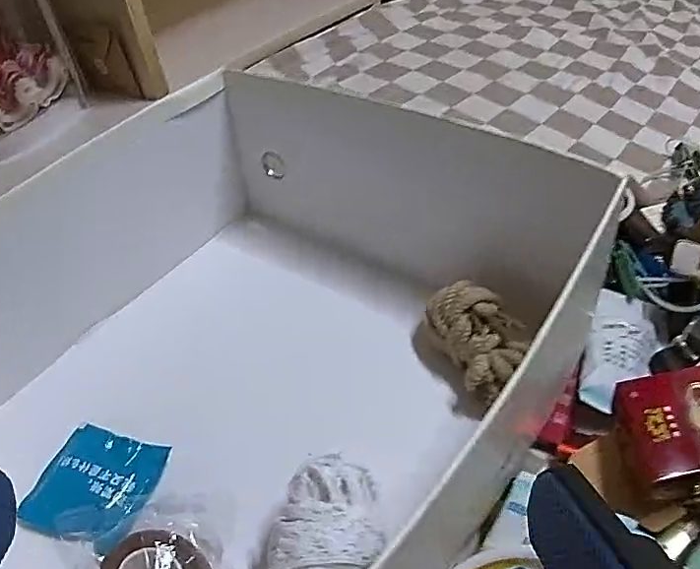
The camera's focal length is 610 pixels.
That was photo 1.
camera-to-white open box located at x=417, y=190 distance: 33.5 centimetres
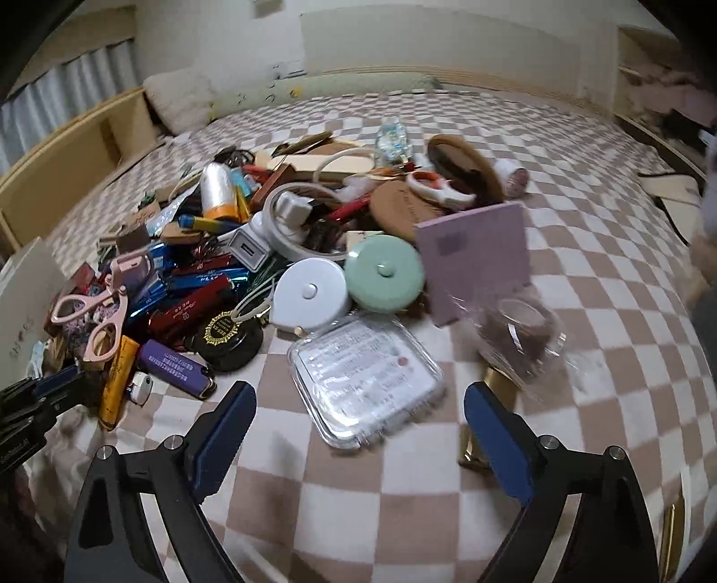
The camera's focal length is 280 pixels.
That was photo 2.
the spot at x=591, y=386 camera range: 12.8 centimetres
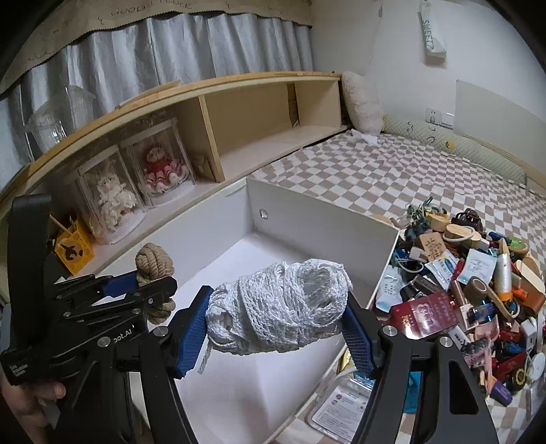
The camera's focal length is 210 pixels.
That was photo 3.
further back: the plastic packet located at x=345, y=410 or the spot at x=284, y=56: the spot at x=284, y=56
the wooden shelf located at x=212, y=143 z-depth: 48.0 centimetres
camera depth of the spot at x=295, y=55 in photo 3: 85.6 centimetres
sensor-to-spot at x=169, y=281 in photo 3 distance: 17.2 centimetres
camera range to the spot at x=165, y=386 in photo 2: 16.3 centimetres
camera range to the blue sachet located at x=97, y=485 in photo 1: 26.3 centimetres
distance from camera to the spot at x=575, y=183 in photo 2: 29.4 centimetres
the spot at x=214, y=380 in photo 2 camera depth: 16.5 centimetres
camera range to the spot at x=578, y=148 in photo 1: 50.5 centimetres
